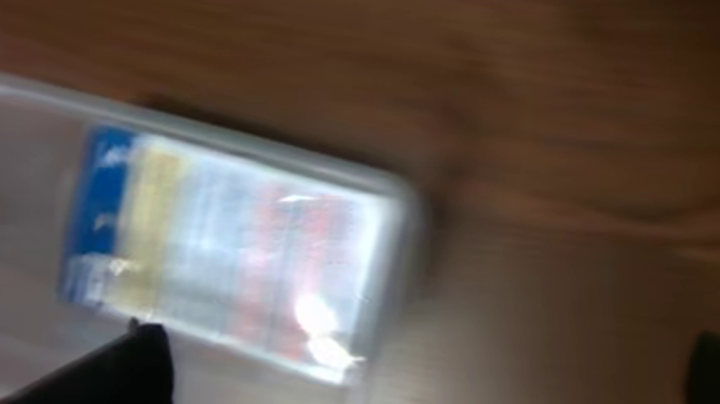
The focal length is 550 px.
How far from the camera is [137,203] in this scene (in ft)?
0.99

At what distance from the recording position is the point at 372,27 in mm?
299

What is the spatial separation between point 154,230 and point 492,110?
19.0cm

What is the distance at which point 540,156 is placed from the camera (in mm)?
284

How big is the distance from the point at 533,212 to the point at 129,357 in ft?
0.78

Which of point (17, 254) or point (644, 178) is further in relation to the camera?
point (17, 254)

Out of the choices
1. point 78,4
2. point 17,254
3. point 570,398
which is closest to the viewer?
point 570,398

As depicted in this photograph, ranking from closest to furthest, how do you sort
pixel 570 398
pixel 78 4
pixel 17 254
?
pixel 570 398, pixel 78 4, pixel 17 254

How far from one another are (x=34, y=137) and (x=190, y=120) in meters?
0.10

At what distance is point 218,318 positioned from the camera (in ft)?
1.01

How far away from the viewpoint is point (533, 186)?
0.29 m

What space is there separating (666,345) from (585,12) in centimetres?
18.3

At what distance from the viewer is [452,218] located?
0.980 ft

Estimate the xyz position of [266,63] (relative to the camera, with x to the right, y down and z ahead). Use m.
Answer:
(-0.052, -0.079, 0.315)

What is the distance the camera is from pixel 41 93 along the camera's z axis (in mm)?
349

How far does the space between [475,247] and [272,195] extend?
11.1cm

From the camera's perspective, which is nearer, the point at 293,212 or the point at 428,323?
the point at 293,212

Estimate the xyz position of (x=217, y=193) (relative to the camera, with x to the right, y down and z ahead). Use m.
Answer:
(-0.072, -0.005, 0.293)

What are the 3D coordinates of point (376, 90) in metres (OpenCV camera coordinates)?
(0.010, -0.062, 0.302)

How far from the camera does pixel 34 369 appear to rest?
368mm

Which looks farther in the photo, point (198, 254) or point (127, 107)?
point (127, 107)

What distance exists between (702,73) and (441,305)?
185 millimetres

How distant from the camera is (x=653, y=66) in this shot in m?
0.27
